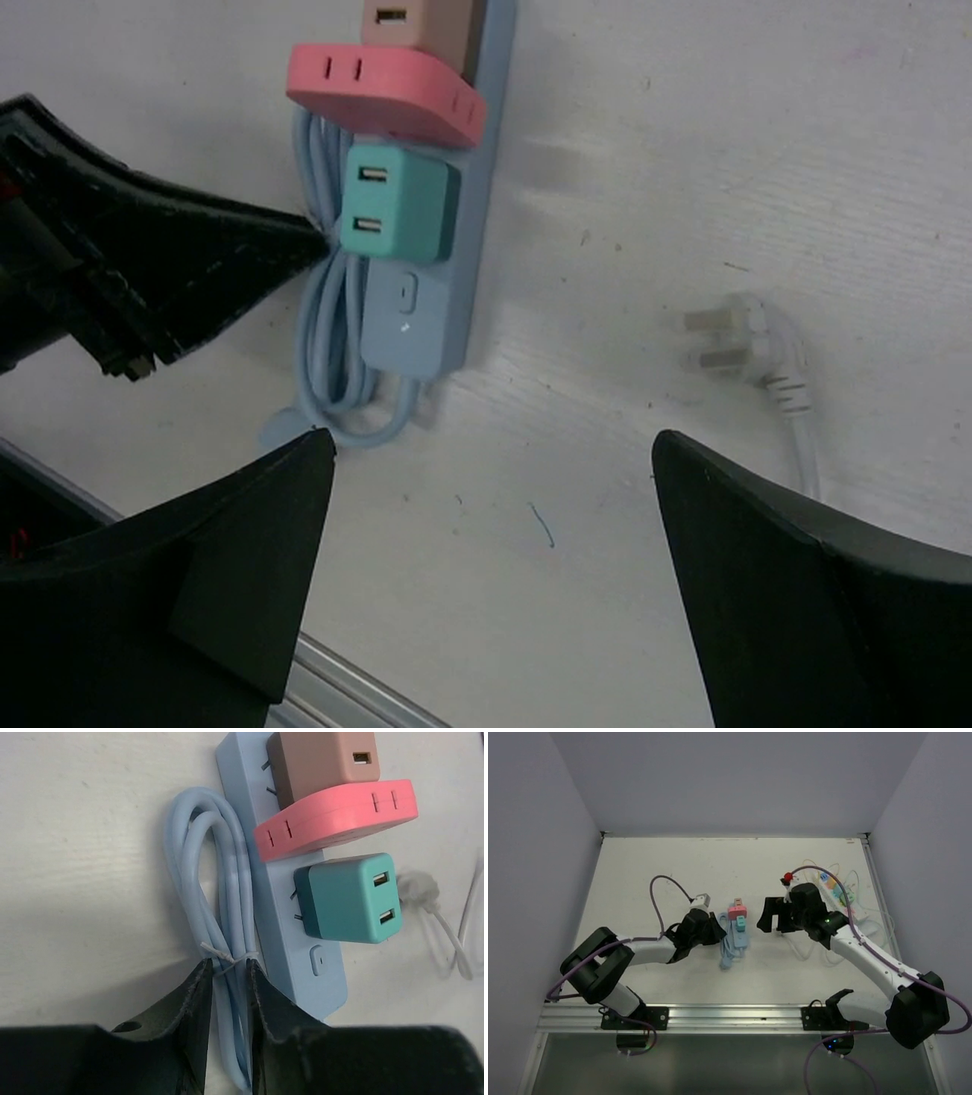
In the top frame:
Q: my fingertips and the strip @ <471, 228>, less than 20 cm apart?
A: Yes
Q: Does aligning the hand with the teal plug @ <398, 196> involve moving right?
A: No
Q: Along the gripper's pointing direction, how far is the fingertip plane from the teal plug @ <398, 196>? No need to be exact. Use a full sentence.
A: Along the gripper's pointing direction, the teal plug @ <398, 196> lies ahead of the fingertips by 10 cm.
